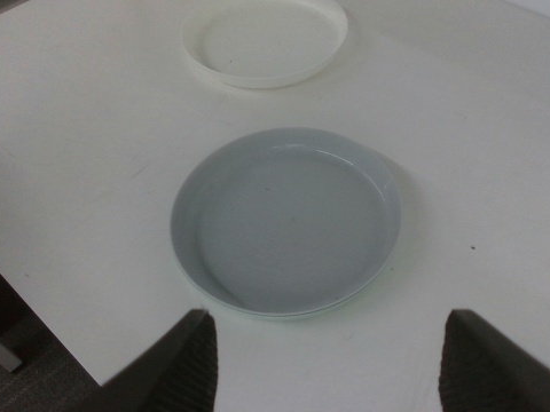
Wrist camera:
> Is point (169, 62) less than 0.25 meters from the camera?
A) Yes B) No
B)
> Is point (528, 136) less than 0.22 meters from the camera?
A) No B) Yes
A)
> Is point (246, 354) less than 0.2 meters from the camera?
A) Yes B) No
B)
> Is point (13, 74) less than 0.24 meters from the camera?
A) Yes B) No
B)
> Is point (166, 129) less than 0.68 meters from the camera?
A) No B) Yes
B)
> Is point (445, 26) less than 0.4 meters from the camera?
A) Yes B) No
B)
